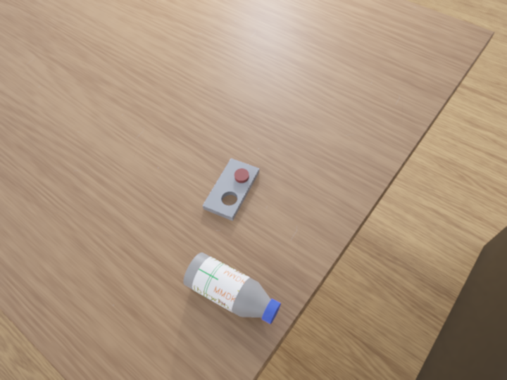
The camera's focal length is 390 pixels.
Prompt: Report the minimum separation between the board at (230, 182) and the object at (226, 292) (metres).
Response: about 0.08 meters

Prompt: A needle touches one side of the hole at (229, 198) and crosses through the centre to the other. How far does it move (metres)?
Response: about 0.03 meters

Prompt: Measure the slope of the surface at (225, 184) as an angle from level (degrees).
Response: about 0 degrees

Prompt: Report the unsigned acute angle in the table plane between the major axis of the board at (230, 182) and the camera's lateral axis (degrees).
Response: about 65 degrees

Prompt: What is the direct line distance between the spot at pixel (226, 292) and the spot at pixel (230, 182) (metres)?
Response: about 0.20 meters

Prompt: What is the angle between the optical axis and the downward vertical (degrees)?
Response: about 31 degrees

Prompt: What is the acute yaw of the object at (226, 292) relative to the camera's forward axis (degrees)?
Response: about 56 degrees

